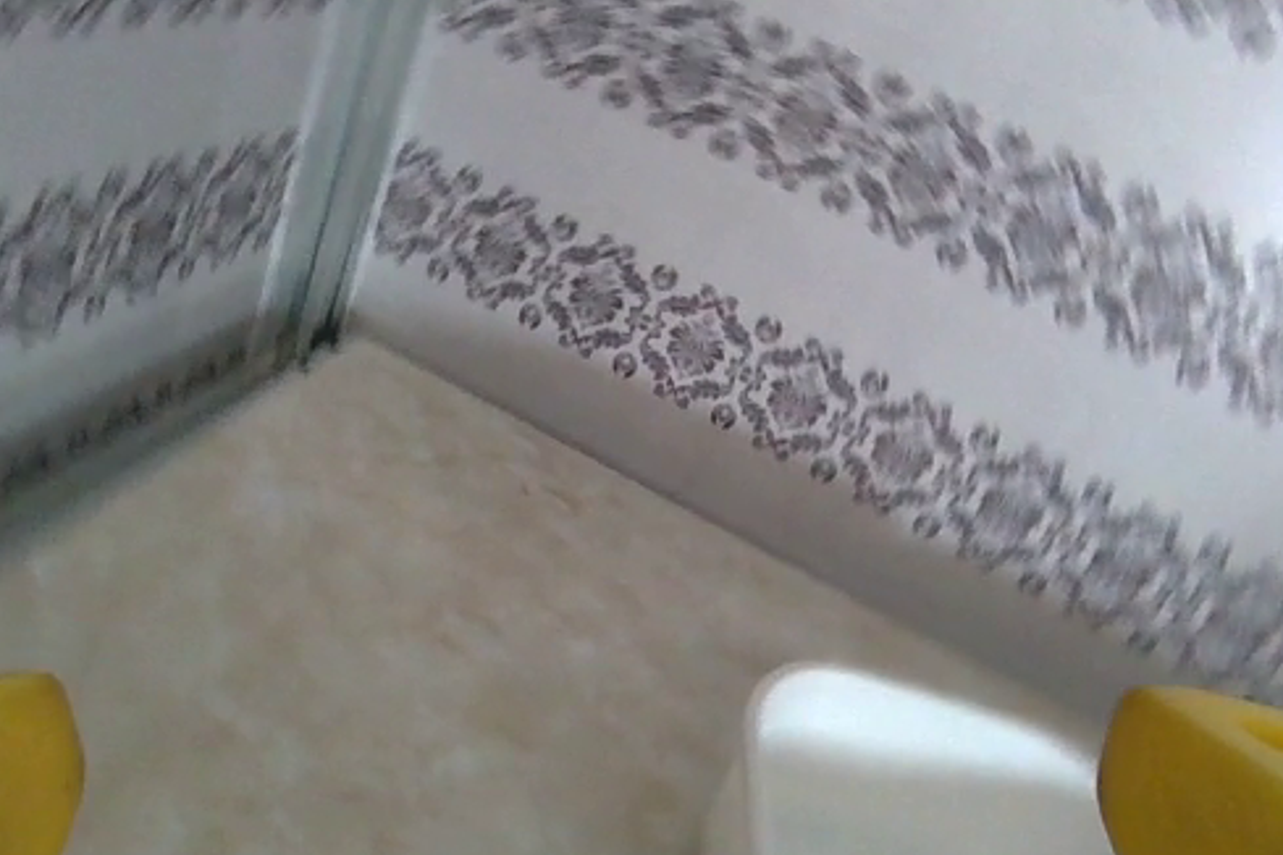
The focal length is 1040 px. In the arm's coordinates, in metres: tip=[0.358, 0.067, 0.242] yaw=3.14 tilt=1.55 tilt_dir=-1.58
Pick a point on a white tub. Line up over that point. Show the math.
White tub: at (903, 832)
Going straight down, the gripper lands: below the picture
Offset right in the picture ≈ 0.213 m
Offset up in the picture ≈ 0.202 m
Picture right, in the arm's axes = (cos(yaw), sin(yaw)) = (cos(3.14), sin(3.14)) = (-1.000, 0.002)
Picture up, in the arm's axes = (-sin(yaw), cos(yaw)) = (-0.002, -1.000)
Move = offset right * picture right + offset up * picture up = 0.213 * (-1.000, 0.002) + 0.202 * (-0.002, -1.000) = (-0.213, -0.202) m
Target = tip + move = (0.358, 0.067) + (-0.213, -0.202) = (0.145, -0.135) m
Length of the move = sqrt((-0.213)^2 + (-0.202)^2) = 0.294 m
Already lined up (within 0.02 m)? 0.294 >= 0.02, so no
